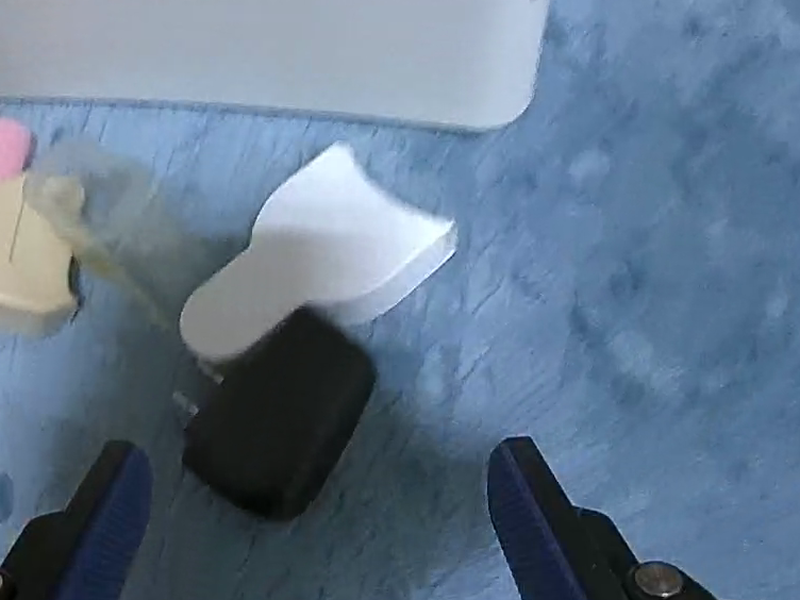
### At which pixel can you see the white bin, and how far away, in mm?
228,30, 209mm

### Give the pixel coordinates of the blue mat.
738,221

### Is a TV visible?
No.

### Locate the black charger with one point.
281,429

